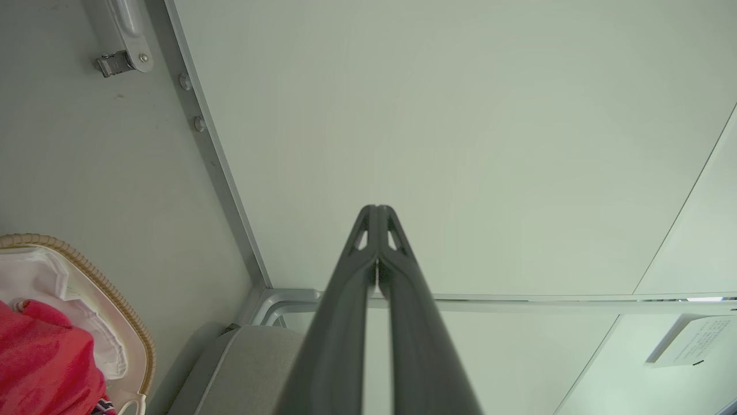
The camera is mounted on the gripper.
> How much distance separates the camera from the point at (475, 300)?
892 millimeters
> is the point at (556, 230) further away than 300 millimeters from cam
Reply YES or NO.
YES
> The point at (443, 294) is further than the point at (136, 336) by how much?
512 millimeters
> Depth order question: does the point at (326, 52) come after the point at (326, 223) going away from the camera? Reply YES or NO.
NO
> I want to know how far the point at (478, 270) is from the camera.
817 millimeters
